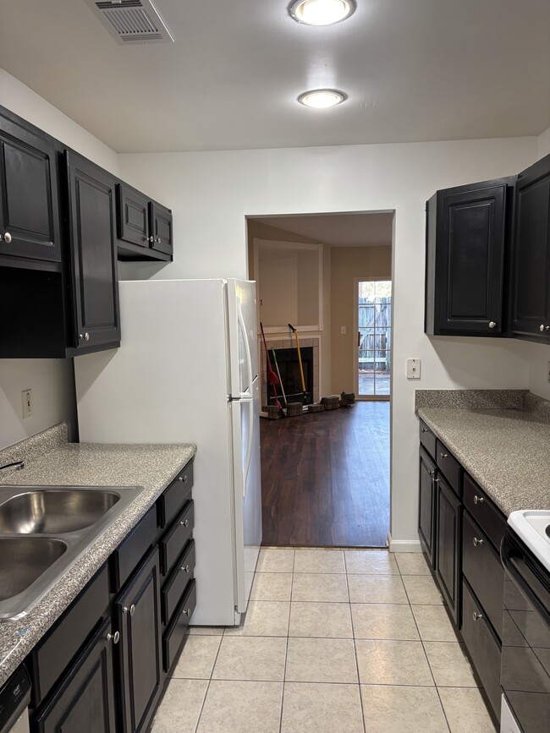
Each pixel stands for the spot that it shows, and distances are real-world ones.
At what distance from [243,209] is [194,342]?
1139 mm

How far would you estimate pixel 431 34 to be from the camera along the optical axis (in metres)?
1.83

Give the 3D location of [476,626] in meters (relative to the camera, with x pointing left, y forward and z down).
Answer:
(-0.78, 2.06, 1.00)

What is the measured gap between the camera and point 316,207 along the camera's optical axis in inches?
125

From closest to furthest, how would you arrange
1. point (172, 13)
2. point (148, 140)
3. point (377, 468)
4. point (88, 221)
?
point (172, 13)
point (88, 221)
point (148, 140)
point (377, 468)

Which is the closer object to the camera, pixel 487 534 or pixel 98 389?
pixel 487 534

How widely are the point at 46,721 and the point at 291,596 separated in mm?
1859

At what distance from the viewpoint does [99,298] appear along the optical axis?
2.16 m

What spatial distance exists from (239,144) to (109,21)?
142cm

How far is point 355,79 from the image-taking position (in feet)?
7.17

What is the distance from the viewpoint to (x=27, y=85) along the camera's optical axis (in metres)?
2.23

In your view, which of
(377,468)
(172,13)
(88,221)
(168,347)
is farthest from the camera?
(377,468)

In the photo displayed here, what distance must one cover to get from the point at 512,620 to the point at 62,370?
2.21 meters

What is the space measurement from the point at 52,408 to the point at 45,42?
5.01 feet

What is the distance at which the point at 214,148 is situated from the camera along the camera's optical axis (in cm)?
310

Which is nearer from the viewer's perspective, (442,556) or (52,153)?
(52,153)

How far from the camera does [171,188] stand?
3.21 meters

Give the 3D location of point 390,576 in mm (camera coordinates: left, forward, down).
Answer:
(-656, 3039, 1192)

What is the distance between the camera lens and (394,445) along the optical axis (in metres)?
3.29

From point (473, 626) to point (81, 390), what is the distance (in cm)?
197

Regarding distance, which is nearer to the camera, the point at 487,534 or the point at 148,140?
the point at 487,534

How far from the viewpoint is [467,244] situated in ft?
9.07

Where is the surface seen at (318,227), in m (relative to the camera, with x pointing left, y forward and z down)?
(-0.57, 6.97, -1.81)
